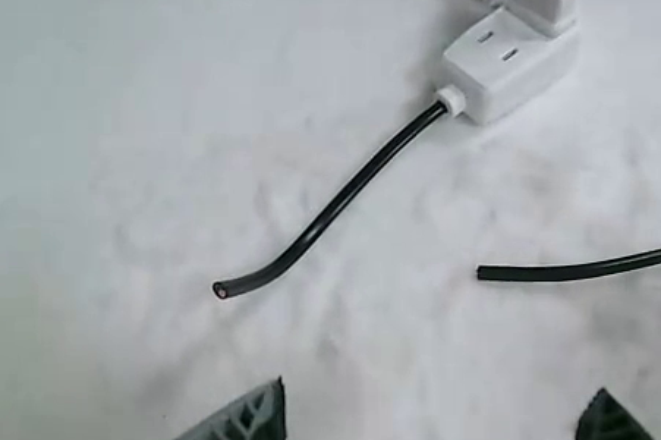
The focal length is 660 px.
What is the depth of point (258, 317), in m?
0.203
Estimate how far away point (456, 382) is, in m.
0.190
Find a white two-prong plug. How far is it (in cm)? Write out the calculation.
Pixel: (503, 62)
Edges: (447, 106), (542, 32)
Apparent size = sqrt((542 - 447)^2 + (106 - 32)^2) = 120 px
True size: about 4.0 cm
Distance from the camera = focal length * true size / apparent size = 660 * 4.0 / 120 = 22.0 cm
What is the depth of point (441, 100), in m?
0.220
